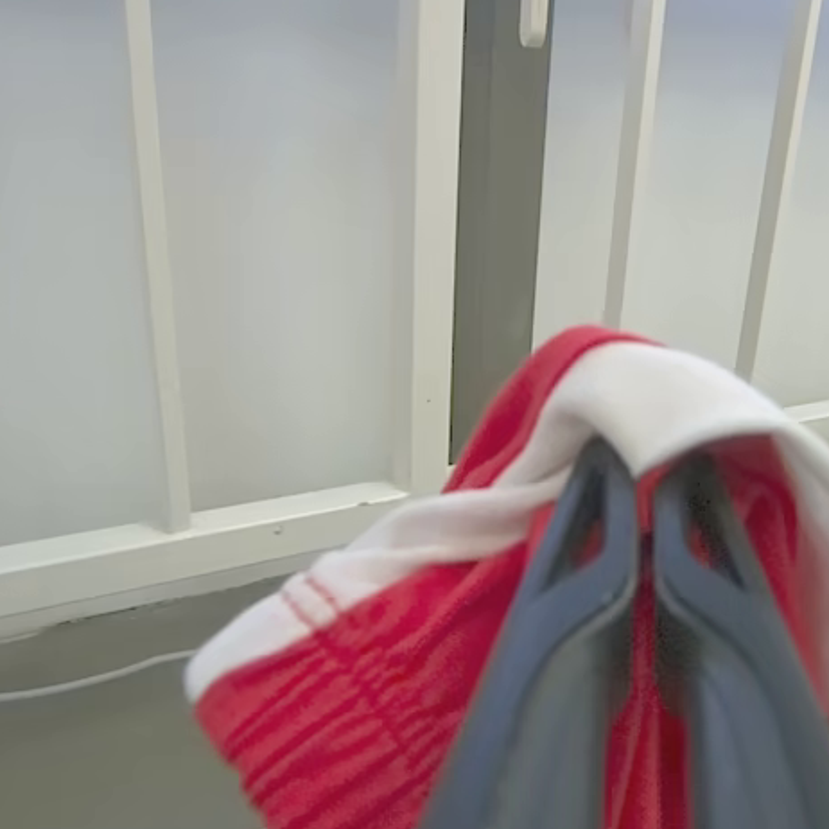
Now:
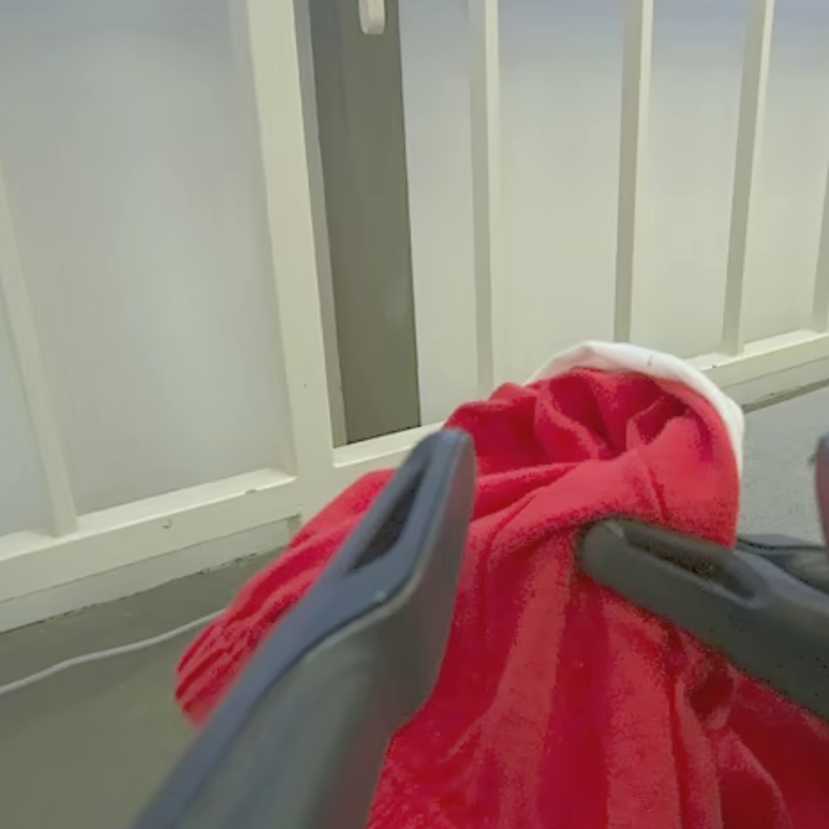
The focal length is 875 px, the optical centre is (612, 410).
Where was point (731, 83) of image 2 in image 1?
out of view
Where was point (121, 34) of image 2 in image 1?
[282, 28]
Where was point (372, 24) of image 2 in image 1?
[532, 36]
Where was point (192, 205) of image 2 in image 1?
[331, 205]
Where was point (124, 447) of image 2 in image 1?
[236, 443]
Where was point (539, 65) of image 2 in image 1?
[685, 91]
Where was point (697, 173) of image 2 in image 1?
out of view
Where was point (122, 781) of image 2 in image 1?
[209, 794]
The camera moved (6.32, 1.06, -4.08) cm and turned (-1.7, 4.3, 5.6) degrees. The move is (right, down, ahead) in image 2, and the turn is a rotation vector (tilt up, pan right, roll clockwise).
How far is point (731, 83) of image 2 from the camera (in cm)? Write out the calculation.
Match in image 1: out of view, so can't triangulate
Depth ≈ 131.6 cm
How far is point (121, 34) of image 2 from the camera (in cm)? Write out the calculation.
Match in image 1: (282, 28)
Lens distortion: too large to triangulate
Depth ≈ 82.5 cm
